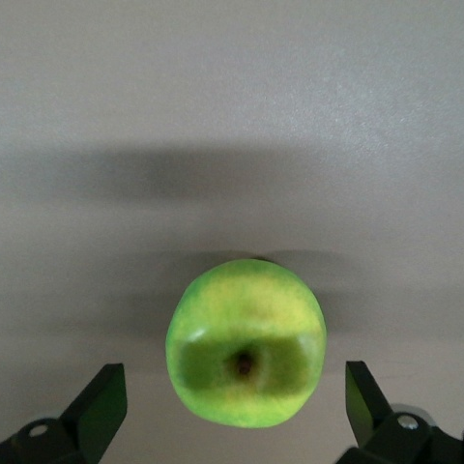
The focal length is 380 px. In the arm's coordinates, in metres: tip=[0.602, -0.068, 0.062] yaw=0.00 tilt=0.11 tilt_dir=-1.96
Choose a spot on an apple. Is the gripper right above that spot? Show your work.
Apple: pixel (246, 343)
Going straight down, the gripper lands at: (235, 369)
Offset right in the image ≈ 0.005 m
Offset up in the image ≈ 0.014 m
Image right, in the arm's axes = (cos(yaw), sin(yaw)) = (cos(0.00), sin(0.00)) = (1.000, 0.000)
Image up, in the arm's axes = (-sin(yaw), cos(yaw)) = (0.000, 1.000)
Move = offset right × image right + offset up × image up = 0.005 × (1.000, 0.000) + 0.014 × (0.000, 1.000) = (0.005, 0.014) m
Target = tip + move = (0.602, -0.068) + (0.005, 0.014) = (0.607, -0.054) m
Distance to move = √(0.005² + 0.014²) = 0.015 m
Lined up (within 0.02 m)? 0.015 < 0.02, so yes
